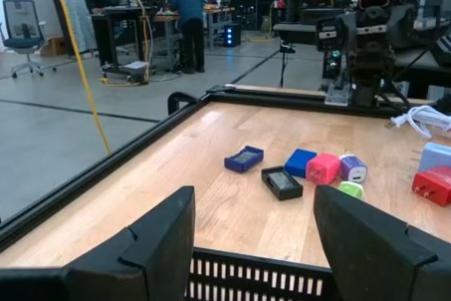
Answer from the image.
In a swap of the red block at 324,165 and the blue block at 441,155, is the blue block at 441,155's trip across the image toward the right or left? Left.
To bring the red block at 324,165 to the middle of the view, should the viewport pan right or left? Right.
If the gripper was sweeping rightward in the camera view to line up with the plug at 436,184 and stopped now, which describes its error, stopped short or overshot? Stopped short.
